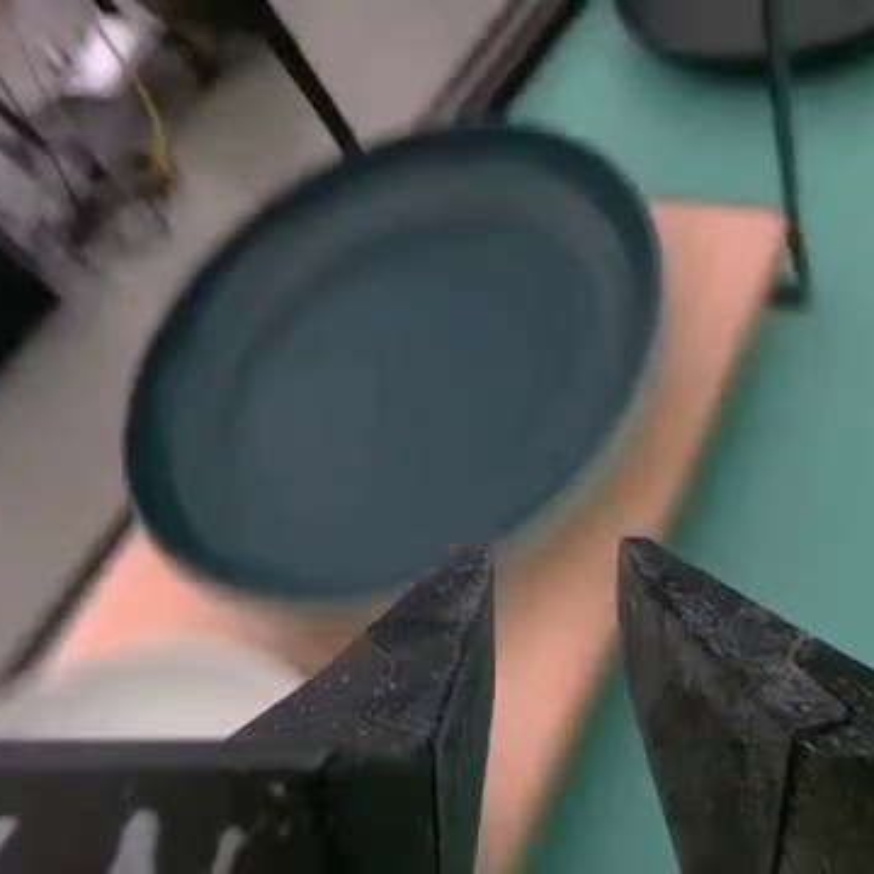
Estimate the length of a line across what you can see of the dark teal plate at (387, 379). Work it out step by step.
Actual span ≈ 20.0 cm
Edges: (131, 485), (656, 243)
Span in pixels = √((656 - 131)² + (485 - 243)²) = 578 px
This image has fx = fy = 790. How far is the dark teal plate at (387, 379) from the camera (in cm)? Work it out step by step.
Distance from the camera = focal length × actual span / span in pixels = 790 × 20.0 / 578 = 27.3 cm
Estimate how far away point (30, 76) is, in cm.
296.3
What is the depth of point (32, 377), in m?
2.167
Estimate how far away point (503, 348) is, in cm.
27.7
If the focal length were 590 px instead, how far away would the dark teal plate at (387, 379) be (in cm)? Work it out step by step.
Distance from the camera = focal length × actual span / span in pixels = 590 × 20.0 / 578 = 20.4 cm
